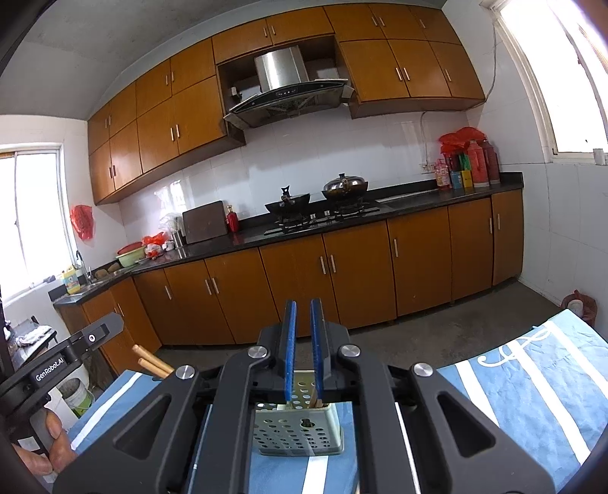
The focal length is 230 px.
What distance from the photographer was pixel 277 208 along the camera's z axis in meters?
1.510

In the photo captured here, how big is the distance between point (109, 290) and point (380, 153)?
2356mm

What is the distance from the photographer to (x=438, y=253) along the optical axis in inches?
51.23

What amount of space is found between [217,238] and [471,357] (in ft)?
6.401

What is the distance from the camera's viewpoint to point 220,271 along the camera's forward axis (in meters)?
1.432

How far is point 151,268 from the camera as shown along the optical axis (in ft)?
4.882

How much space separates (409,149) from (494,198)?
814 mm

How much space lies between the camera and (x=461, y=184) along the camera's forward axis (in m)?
1.505

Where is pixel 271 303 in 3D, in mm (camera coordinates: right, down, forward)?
(-207, 358, 1463)

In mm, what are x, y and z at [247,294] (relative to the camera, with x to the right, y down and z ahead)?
(-357, 307, 1459)

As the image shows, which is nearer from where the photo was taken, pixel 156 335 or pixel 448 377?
pixel 448 377

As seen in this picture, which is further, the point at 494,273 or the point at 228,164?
the point at 228,164

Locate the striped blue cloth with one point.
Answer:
[532, 388]

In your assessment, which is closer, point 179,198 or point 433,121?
point 433,121

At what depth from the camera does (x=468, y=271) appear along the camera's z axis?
1.310m

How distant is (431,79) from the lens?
3.912ft

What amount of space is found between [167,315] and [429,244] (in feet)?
6.416

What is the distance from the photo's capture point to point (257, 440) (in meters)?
0.243
